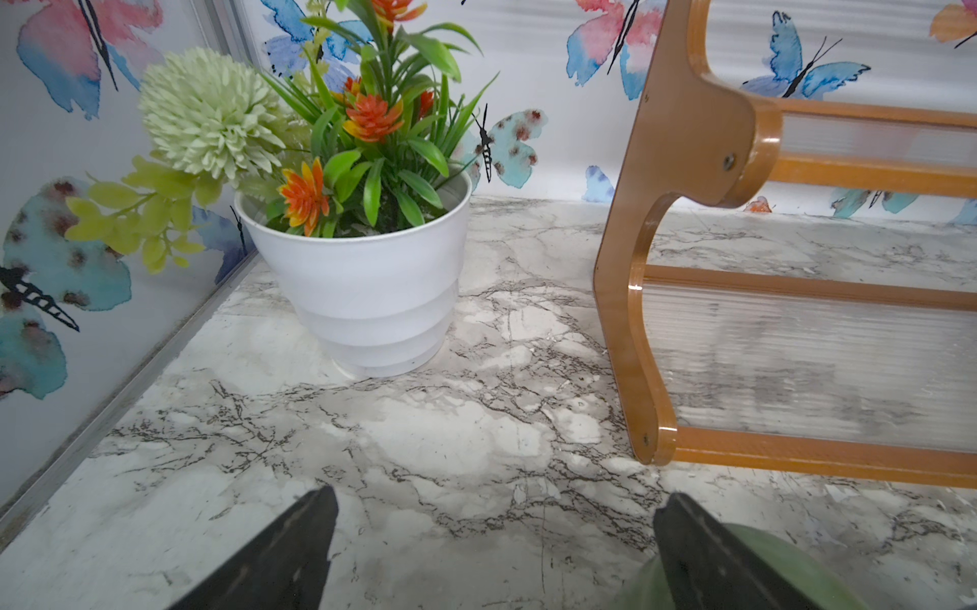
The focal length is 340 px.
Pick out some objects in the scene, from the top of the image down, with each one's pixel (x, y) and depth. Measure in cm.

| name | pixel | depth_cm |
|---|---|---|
| brown wooden rack | [695, 136] | 17.1 |
| artificial flower plant | [371, 155] | 17.2 |
| white plastic flower pot | [381, 305] | 18.9 |

